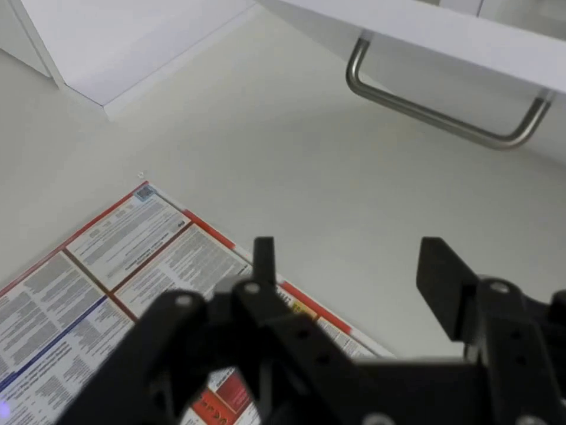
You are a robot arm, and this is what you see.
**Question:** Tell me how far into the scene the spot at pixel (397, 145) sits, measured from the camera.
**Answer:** 0.623 metres

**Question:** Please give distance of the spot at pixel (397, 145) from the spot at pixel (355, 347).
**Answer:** 0.303 metres

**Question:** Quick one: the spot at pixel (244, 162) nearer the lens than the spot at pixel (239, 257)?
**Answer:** Nope

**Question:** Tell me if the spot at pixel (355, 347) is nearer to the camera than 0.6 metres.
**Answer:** Yep

